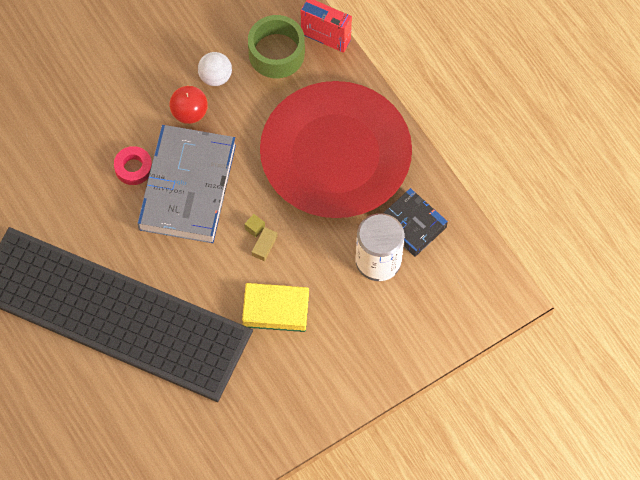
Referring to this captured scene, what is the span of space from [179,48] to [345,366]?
634 mm

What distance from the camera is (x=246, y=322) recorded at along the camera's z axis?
295.1cm

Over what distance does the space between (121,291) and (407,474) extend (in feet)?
2.727

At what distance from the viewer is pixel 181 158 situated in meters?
3.058

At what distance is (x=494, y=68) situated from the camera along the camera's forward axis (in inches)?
153.50

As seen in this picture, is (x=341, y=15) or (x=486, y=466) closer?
(x=341, y=15)

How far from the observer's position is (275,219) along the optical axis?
120.02 inches

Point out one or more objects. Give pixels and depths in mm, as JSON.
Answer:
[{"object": "sponge", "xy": [275, 307], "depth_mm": 2955}]

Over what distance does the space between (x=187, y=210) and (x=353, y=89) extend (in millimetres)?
352

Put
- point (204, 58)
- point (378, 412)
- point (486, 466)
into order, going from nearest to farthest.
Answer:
point (378, 412), point (204, 58), point (486, 466)

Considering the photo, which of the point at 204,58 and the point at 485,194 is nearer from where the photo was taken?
the point at 204,58

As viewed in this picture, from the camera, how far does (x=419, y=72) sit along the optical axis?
3.894 meters

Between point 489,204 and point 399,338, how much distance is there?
867 millimetres

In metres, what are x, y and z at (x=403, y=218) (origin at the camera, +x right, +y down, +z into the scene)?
(0.135, -0.035, 3.020)

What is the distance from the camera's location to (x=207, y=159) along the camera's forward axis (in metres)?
3.058

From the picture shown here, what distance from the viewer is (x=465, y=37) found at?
3928 millimetres

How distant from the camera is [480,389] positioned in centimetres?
362.1

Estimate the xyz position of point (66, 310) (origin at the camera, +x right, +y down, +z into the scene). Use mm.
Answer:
(-402, 112, 2966)
